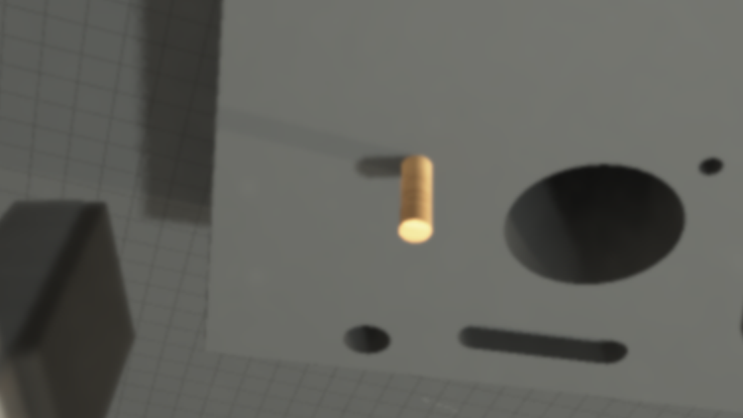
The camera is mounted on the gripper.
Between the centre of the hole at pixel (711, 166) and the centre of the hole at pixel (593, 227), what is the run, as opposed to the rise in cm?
3.5 centimeters.
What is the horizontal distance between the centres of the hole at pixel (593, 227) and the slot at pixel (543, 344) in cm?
5.2 centimeters.
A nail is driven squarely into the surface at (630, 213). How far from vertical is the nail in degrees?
90 degrees.
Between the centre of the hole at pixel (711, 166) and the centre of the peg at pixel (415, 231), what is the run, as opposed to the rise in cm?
7.2 centimeters.
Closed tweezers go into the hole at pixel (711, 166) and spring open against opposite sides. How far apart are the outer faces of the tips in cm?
0.6 centimeters.
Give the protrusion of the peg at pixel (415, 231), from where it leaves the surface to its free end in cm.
2.1 centimeters.
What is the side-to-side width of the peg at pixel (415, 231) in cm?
0.7 centimeters.
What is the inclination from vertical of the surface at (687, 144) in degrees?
90 degrees.
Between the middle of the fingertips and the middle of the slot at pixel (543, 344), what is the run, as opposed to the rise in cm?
16.6 centimeters.
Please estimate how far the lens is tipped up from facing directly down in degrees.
47 degrees.
